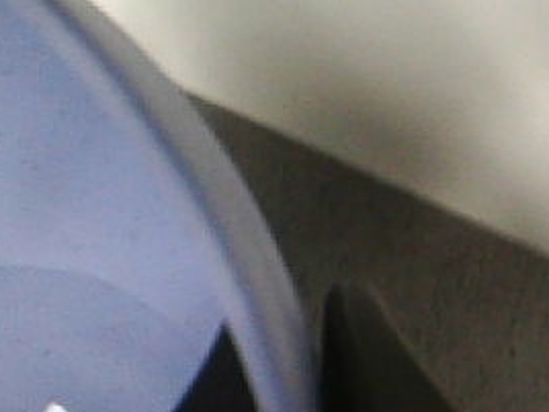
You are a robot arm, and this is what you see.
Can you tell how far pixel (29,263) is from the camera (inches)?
The range from the camera to pixel (29,263) is 6.5 inches.
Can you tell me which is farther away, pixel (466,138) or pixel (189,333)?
Given pixel (466,138) and pixel (189,333), the farther one from the lens is pixel (466,138).
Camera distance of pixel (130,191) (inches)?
Measured from the camera, pixel (130,191) is 6.0 inches away.
